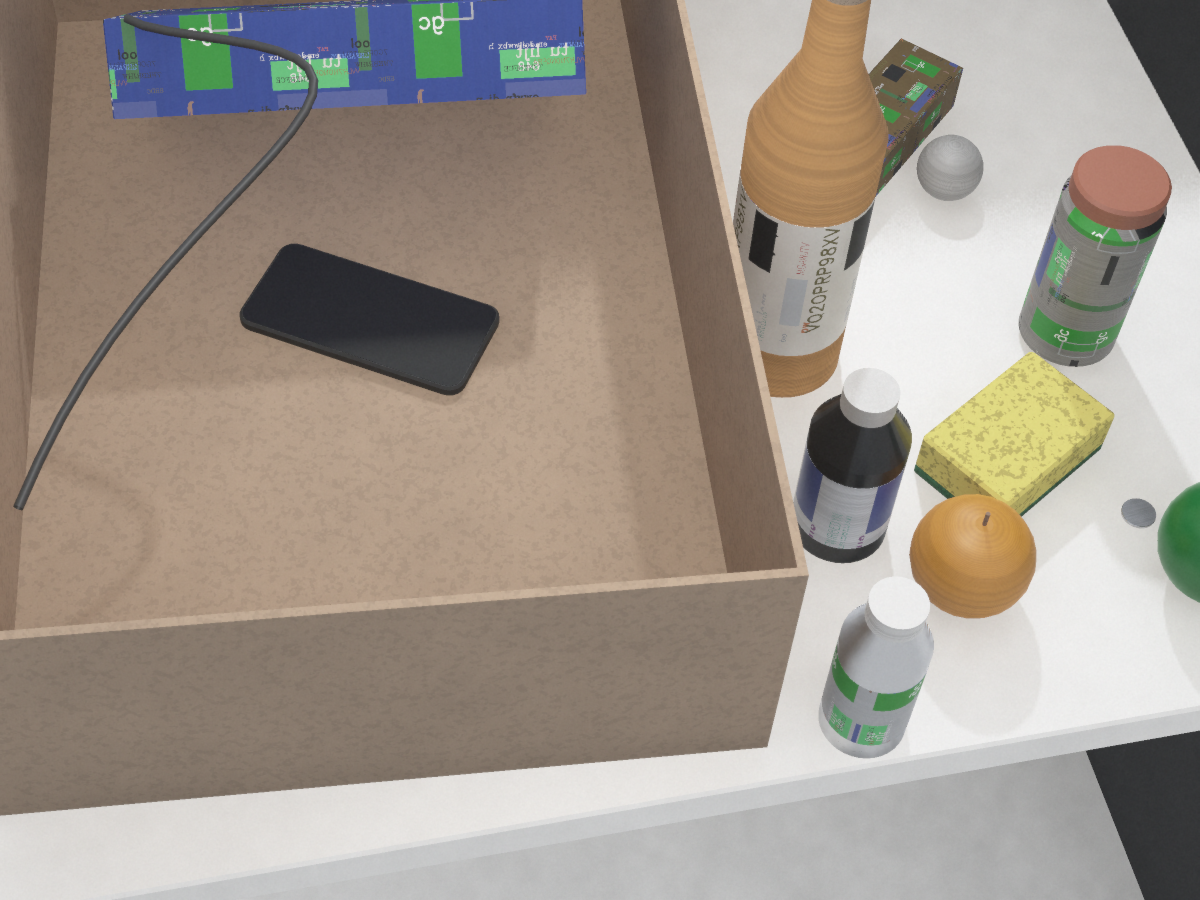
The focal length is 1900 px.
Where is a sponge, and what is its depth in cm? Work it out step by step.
Location: (1015, 437)
Edge pixels: (975, 396), (1053, 488)
Size in the image = sqrt((1053 - 975)^2 + (488 - 396)^2) = 121 px
Actual size: about 6.9 cm
Depth = focal length * actual size / size in the image = 1900 * 6.9 / 121 = 108.3 cm
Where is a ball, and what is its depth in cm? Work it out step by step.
Location: (950, 167)
Edge pixels: (917, 168), (982, 168)
Size in the image = 982 - 917 = 65 px
Actual size: about 4.1 cm
Depth = focal length * actual size / size in the image = 1900 * 4.1 / 65 = 119.8 cm
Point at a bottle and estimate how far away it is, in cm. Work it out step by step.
Location: (877, 670)
Edge pixels: (834, 652), (922, 681)
Size in the image = sqrt((922 - 834)^2 + (681 - 652)^2) = 93 px
Actual size: about 4.6 cm
Depth = focal length * actual size / size in the image = 1900 * 4.6 / 93 = 94.0 cm
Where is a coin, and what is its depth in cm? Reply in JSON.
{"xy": [1138, 513], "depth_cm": 110.1}
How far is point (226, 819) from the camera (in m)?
0.968
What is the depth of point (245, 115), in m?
1.262
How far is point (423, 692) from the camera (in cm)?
91.3
